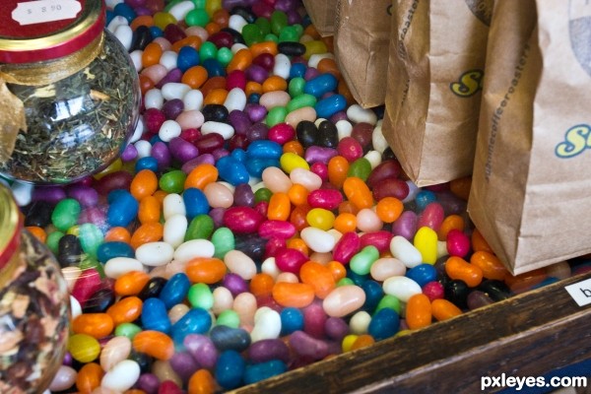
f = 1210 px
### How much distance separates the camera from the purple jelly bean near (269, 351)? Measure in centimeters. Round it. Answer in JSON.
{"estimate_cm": 55}

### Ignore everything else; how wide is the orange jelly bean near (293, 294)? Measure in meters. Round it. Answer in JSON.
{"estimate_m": 0.01}

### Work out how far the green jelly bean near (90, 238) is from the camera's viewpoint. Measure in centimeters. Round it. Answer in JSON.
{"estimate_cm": 61}

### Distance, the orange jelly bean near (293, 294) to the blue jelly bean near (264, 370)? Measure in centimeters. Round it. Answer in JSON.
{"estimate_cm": 5}

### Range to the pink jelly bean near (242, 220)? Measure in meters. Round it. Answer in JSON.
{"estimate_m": 0.61}

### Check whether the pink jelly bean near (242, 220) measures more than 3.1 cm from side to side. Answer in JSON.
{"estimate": false}

